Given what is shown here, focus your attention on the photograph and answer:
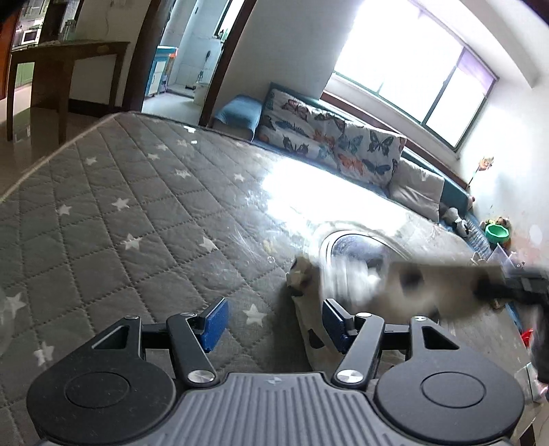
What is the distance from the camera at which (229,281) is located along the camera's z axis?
0.958ft

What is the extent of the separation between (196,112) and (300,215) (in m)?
3.121

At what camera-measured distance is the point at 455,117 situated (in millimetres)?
2620

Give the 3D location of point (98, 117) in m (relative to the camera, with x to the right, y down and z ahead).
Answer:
(-1.923, -1.339, 2.045)

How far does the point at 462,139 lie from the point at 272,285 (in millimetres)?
3972

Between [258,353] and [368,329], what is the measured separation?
0.176 metres

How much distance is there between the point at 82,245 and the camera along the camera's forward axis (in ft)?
0.770

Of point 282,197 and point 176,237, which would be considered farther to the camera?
point 282,197

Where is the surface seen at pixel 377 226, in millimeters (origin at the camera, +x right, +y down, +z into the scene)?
(239, -33, 569)

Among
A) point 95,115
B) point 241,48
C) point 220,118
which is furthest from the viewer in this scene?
point 95,115

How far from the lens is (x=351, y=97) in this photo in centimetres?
254.2

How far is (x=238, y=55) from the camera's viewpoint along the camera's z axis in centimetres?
178.1

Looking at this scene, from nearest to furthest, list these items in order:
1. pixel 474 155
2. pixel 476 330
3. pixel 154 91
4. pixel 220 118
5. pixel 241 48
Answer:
pixel 476 330 → pixel 220 118 → pixel 241 48 → pixel 474 155 → pixel 154 91

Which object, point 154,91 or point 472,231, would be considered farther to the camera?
point 154,91

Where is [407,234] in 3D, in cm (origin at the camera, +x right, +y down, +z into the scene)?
(35.0, -1.7, 62.0)

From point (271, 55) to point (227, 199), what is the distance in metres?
2.042

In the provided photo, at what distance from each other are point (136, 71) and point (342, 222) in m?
2.665

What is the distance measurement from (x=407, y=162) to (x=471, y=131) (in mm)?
1851

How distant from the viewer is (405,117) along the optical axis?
2.619 m

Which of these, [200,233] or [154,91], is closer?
[200,233]

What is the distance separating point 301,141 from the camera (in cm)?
181.0

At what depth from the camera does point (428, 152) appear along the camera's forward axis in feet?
8.552

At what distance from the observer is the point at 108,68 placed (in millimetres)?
1705
